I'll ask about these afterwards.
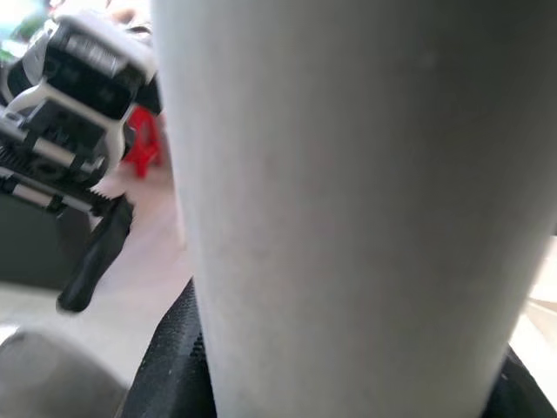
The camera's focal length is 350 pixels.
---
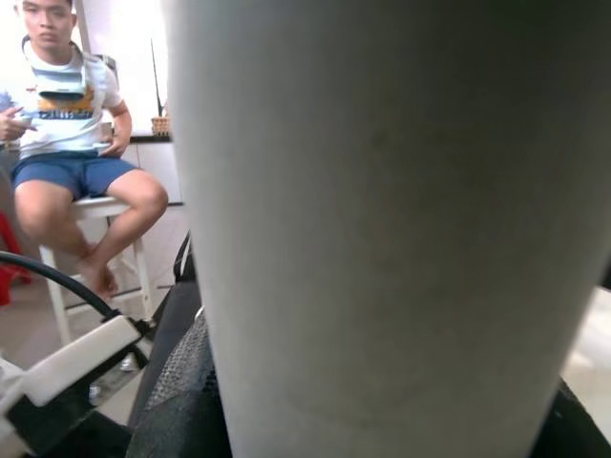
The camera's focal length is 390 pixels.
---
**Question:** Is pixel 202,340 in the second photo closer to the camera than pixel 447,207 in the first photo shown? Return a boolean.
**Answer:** False

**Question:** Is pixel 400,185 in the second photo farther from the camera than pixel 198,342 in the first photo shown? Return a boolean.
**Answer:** False

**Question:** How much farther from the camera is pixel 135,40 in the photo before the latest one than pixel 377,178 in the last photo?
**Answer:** 4.5 in.

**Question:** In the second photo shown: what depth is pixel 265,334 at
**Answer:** 2.1 in.

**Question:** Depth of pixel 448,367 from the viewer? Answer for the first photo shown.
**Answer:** 2.3 in.

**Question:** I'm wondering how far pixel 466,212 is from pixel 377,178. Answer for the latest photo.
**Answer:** 0.4 in.

